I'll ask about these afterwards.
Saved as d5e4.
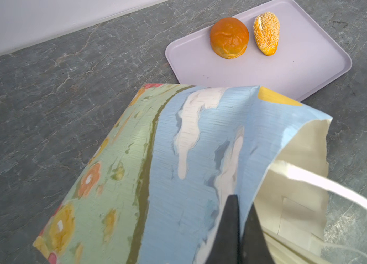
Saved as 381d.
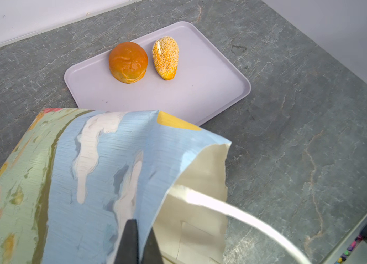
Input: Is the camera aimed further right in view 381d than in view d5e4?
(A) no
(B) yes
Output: B
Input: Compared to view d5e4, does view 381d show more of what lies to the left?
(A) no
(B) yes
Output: A
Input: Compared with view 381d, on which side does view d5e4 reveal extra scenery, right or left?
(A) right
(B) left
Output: B
